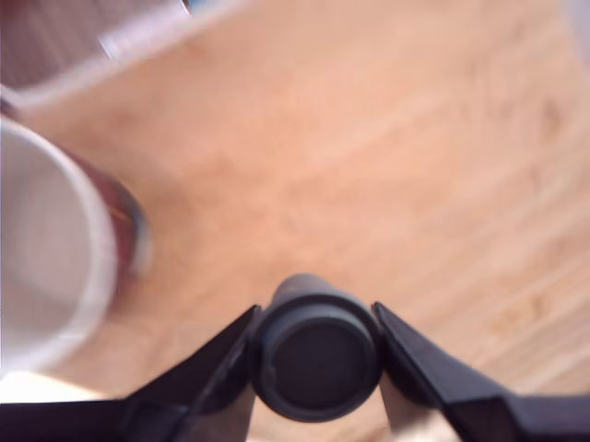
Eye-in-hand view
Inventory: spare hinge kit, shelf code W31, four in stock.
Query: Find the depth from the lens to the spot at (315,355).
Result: Roughly 3.9 inches.
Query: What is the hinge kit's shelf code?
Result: The hinge kit's shelf code is W31.
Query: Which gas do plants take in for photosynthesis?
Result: Carbon dioxide
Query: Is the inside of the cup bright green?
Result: No, the inside of the cup is whitish.
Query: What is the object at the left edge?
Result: A cup
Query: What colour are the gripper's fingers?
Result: Black or dark grey
